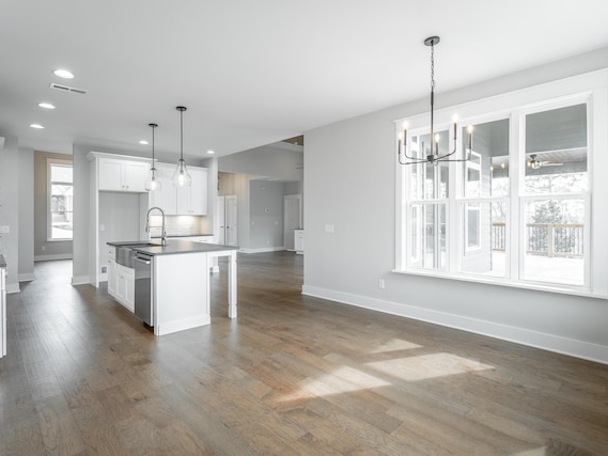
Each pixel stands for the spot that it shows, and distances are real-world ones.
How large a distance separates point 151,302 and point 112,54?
248 centimetres

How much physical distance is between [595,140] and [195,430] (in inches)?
153

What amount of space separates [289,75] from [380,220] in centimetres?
219

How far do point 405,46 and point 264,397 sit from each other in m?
3.01

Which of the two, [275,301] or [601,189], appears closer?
[601,189]

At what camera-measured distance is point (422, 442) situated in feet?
6.38

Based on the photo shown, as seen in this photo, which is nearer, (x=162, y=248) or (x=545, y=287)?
(x=545, y=287)

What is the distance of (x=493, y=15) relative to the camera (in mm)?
2534

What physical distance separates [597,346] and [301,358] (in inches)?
103

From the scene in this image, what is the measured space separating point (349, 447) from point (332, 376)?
857 mm

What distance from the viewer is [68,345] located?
3.34 metres

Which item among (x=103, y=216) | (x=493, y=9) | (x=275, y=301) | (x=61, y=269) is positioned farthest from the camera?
(x=61, y=269)

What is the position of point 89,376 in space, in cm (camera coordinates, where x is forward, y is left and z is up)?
(269, 170, -118)

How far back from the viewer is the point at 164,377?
269cm

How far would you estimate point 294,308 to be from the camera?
483 cm

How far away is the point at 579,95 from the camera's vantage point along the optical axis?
317 centimetres

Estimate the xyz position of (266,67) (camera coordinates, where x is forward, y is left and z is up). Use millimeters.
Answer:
(3338, 366, 1559)

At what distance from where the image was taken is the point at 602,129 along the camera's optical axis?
3.04 metres

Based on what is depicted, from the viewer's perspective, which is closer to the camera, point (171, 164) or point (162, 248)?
point (162, 248)

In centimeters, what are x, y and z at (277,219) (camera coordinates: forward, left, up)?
(1319, 104, 33)

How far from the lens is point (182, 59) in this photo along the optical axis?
124 inches

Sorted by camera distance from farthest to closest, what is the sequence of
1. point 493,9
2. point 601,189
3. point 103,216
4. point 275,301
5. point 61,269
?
point 61,269 > point 103,216 > point 275,301 > point 601,189 > point 493,9

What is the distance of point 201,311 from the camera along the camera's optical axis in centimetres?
405
